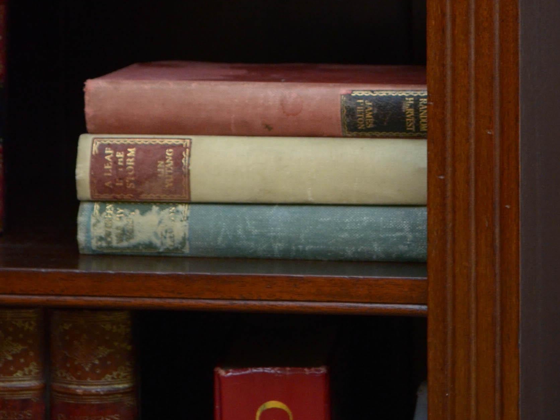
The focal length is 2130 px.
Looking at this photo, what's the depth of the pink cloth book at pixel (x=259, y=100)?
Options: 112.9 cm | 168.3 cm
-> 112.9 cm
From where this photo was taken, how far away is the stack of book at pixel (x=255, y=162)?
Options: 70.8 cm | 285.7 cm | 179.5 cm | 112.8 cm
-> 112.8 cm
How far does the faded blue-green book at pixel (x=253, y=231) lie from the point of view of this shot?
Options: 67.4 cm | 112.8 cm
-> 112.8 cm
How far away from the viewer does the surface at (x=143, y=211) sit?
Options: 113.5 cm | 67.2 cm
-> 113.5 cm
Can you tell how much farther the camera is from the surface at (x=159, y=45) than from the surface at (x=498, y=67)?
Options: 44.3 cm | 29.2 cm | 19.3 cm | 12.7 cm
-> 29.2 cm
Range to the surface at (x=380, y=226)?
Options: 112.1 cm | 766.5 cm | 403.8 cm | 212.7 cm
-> 112.1 cm
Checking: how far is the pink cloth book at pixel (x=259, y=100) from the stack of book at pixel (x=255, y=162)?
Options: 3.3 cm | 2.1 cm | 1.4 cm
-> 3.3 cm
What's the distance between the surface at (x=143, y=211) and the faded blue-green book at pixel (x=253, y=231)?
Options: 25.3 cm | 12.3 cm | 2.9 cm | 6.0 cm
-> 6.0 cm
